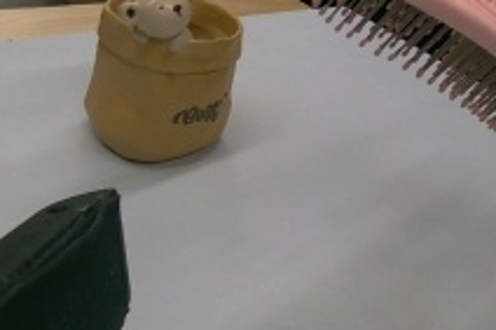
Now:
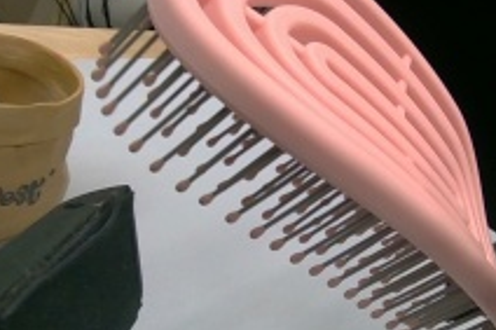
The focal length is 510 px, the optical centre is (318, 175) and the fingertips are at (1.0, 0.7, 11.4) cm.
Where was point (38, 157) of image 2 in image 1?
[218, 83]
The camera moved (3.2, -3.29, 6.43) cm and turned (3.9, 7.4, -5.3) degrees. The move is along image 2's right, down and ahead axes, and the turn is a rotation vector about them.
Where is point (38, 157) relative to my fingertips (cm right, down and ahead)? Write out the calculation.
In image 1: (218, 83)
Lens distortion: small
With the camera's turn undone = (218, 83) rotated by (-3.9, -7.4, 5.3) degrees = (157, 104)
Parallax in x = 157 - 38 = 119 px
Pixels from centre = 157 - 318 = -161 px
Depth = (focal length * move right - pixels from centre * move ahead) / parallax = (510 * 3.2 - (-161) * 6.43) / 119 = (1632 - (-1035.23)) / 119 = 2667.23 / 119 = 22.4 cm
Right of the camera = (x - centre x) * depth / focal length = (38 - 318) * 22.4 / 510 = -12.3 cm
Down from the camera = (y - centre y) * depth / focal length = (157 - 175) * 22.4 / 510 = -0.8 cm
From the fingertips = (right, down, depth) - fingertips = (-12.3, -0.8, 22.4) - (1.0, 0.7, 11.4) = (-13.3, -1.5, 11.0) cm
If I closed now, would that point be between the fingertips? no
